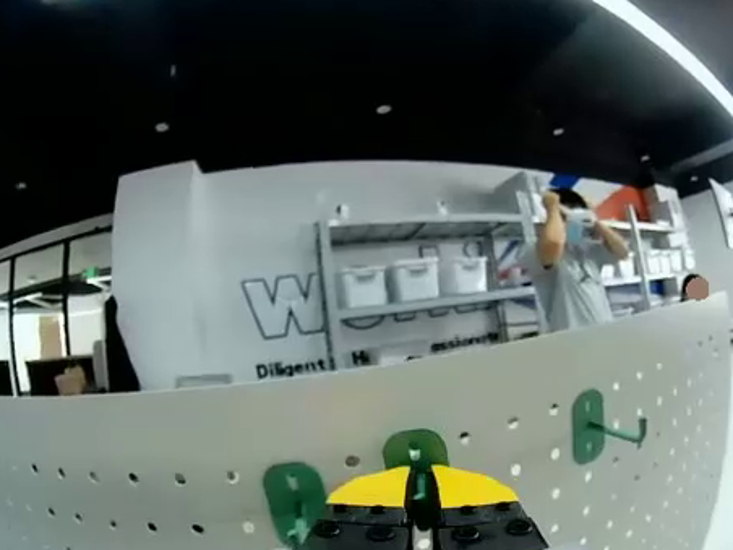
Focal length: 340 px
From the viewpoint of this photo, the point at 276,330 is 255 cm away.
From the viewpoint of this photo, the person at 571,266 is 134 cm away.
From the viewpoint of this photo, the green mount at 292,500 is 12 cm away.
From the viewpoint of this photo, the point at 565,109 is 230 cm away.
